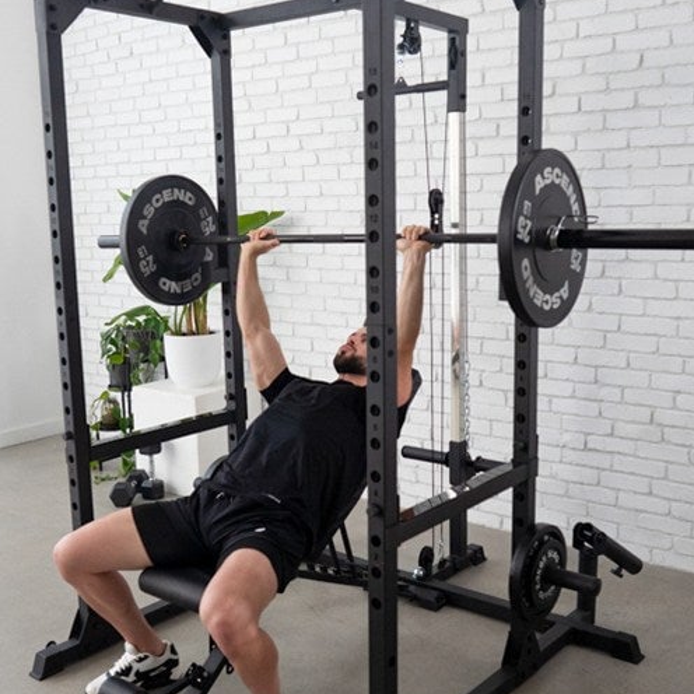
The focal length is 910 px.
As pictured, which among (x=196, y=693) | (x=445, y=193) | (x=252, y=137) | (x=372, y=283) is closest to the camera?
(x=372, y=283)

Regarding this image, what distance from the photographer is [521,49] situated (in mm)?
2381

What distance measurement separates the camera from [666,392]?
3205mm

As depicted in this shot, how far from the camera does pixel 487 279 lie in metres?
3.59

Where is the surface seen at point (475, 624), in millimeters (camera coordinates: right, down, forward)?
(404, 877, 2921)

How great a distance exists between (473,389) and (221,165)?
1.37 m

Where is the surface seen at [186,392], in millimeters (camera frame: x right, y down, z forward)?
(-730, 207, 4159)

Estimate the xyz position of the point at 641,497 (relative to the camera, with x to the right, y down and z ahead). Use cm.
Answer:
(106, 54, 332)

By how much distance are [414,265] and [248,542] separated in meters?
0.78

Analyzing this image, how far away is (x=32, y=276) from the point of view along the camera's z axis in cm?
529

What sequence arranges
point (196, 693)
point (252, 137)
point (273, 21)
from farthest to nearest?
1. point (252, 137)
2. point (273, 21)
3. point (196, 693)

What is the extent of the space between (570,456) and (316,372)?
1266 mm

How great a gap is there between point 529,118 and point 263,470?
3.80ft

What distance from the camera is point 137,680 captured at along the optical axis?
2486mm

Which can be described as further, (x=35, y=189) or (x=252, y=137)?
(x=35, y=189)

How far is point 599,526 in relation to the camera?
3440 millimetres

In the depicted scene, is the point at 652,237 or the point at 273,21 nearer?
the point at 652,237

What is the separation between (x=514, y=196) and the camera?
78.0 inches

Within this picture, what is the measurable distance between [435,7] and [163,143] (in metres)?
1.81

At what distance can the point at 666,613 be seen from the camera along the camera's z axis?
2.96 m

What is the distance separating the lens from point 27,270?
5.26 metres

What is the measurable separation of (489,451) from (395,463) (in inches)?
69.1

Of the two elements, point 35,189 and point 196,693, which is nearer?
point 196,693
